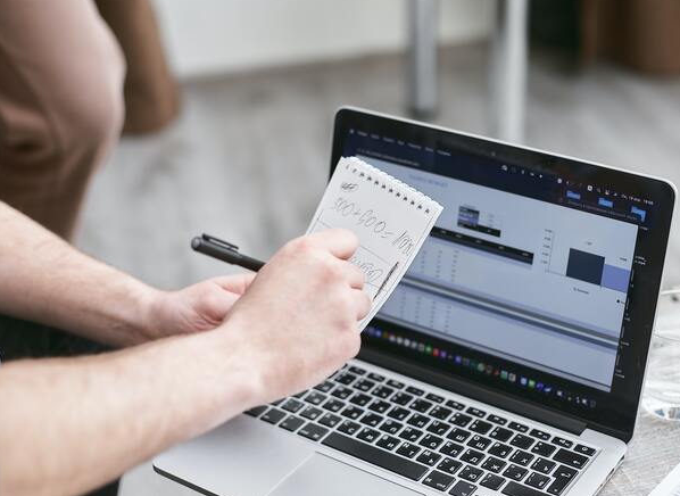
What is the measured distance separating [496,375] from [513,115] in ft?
4.61

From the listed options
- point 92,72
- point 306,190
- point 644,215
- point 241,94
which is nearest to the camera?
point 644,215

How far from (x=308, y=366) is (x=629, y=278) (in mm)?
266

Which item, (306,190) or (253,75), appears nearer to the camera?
(306,190)

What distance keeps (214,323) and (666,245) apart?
1.27ft

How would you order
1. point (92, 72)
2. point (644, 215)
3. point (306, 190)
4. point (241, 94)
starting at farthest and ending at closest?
point (241, 94) → point (306, 190) → point (92, 72) → point (644, 215)

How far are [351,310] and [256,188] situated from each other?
159 centimetres

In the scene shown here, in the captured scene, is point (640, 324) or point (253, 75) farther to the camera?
point (253, 75)

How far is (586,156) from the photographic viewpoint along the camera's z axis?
7.61ft

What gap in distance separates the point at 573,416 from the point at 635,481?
8cm

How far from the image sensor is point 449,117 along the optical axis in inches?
100

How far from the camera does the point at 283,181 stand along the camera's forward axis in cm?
234

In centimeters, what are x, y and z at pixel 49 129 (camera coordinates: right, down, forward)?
(-46, -19, 160)

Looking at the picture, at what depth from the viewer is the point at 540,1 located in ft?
9.41

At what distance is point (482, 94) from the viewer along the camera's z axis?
268 centimetres

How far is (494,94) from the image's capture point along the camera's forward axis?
7.31ft

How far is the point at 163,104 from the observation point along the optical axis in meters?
2.58

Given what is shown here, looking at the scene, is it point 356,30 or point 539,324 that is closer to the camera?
point 539,324

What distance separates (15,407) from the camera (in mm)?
641

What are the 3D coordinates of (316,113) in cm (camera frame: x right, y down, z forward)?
(-6, -36, 266)

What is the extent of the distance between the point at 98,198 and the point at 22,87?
2.47ft

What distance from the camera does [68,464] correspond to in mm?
649

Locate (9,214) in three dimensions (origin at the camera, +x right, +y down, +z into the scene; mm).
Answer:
(-326, -33, 993)
